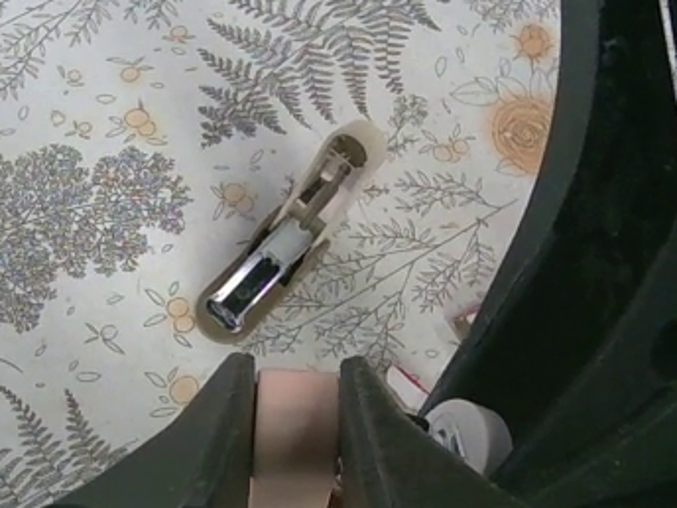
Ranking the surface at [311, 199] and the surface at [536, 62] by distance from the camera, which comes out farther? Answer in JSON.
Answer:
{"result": "surface at [536, 62]"}
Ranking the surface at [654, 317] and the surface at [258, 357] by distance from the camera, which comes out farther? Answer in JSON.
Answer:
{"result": "surface at [258, 357]"}
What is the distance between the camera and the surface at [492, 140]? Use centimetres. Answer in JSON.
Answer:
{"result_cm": 38.9}
